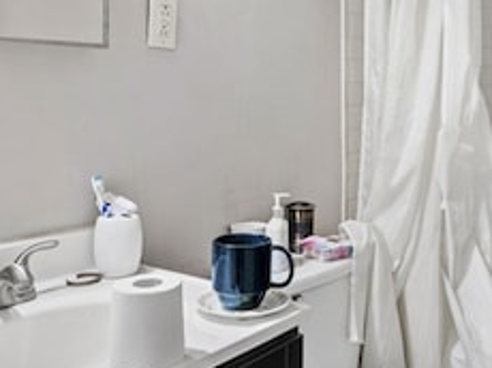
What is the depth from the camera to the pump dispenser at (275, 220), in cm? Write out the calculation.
Opposite edges: (278, 192), (275, 246)
True size across the view ≈ 14.4 cm
Size in pixels = √((278 - 275)² + (246 - 192)²) = 54 px
Focal length ≈ 600 px
Depth = focal length × true size / size in pixels = 600 × 14.4 / 54 = 160.0 cm
